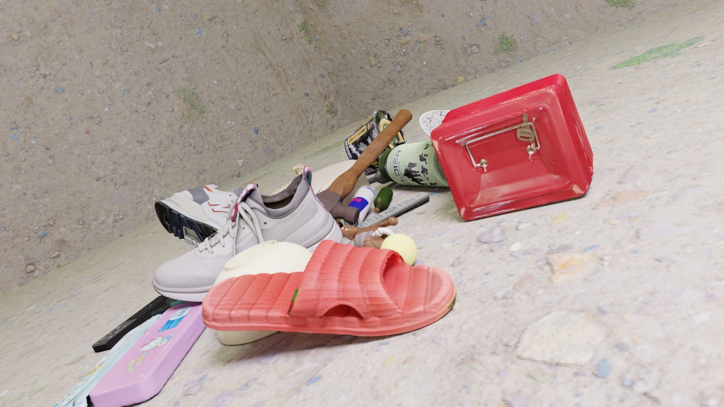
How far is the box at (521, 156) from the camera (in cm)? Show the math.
Opposite edges: (446, 177), (584, 129)
True span parallel to the image plane: about 17.4 cm
Span in the image = sqrt((584 - 446)^2 + (177 - 129)^2) = 146 px
Focal length: about 520 px
Depth = focal length * true span / span in the image = 520 * 17.4 / 146 = 62.0 cm
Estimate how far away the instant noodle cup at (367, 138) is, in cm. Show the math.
Opposite edges: (349, 159), (392, 117)
True span parallel to the image plane: about 14.4 cm
Span in the image = sqrt((392 - 349)^2 + (159 - 117)^2) = 60 px
Depth = focal length * true span / span in the image = 520 * 14.4 / 60 = 124.8 cm
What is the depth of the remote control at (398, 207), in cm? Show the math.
Opposite edges: (357, 226), (429, 196)
True span parallel to the image plane: about 11.7 cm
Span in the image = sqrt((429 - 357)^2 + (226 - 196)^2) = 78 px
Depth = focal length * true span / span in the image = 520 * 11.7 / 78 = 78.0 cm
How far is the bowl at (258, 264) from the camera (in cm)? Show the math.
Opposite edges: (275, 240), (226, 345)
True span parallel to the image plane: about 13.6 cm
Span in the image = sqrt((275 - 226)^2 + (345 - 240)^2) = 116 px
Depth = focal length * true span / span in the image = 520 * 13.6 / 116 = 61.0 cm
